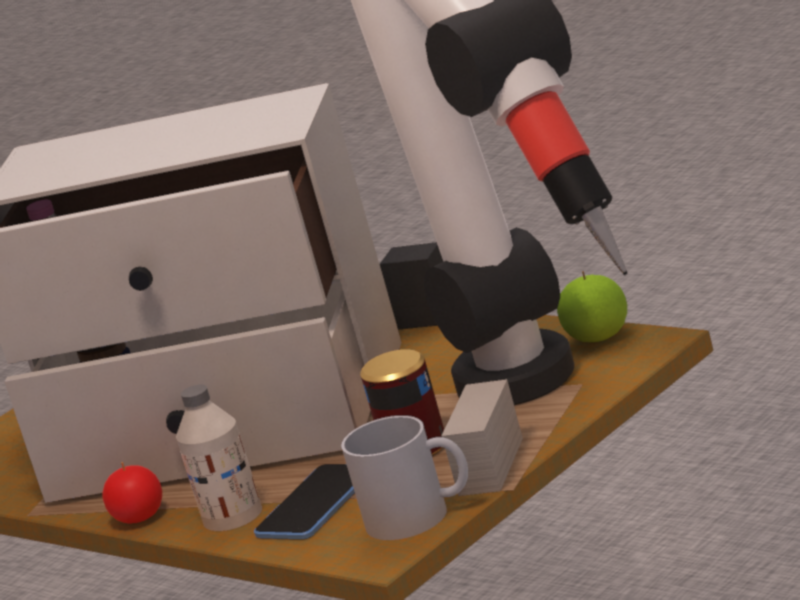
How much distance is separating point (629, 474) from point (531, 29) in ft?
4.94

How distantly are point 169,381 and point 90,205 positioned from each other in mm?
280

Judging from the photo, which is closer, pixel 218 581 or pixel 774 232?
pixel 218 581

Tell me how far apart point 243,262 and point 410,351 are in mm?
212

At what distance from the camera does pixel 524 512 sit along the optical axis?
4473 millimetres

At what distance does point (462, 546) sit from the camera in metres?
3.13

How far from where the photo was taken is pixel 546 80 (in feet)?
10.21

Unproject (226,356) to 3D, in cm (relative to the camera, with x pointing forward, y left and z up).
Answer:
(333.0, 19.6, -6.4)

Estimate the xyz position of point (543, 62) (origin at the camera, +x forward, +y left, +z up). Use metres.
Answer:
(3.126, -0.152, 0.251)

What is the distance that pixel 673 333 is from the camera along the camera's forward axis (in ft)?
11.29

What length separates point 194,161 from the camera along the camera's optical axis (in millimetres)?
3360

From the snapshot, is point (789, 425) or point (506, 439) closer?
point (506, 439)

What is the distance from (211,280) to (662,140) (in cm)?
260.1

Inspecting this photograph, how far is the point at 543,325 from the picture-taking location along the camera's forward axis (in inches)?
140.15

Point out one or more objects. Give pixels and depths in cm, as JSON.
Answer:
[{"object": "mug", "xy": [398, 476], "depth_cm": 310.6}, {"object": "bottle", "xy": [216, 463], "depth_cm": 323.0}]

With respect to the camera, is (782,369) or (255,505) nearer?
(255,505)

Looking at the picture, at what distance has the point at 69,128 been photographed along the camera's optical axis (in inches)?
271.43

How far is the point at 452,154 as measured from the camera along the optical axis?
3.31 m
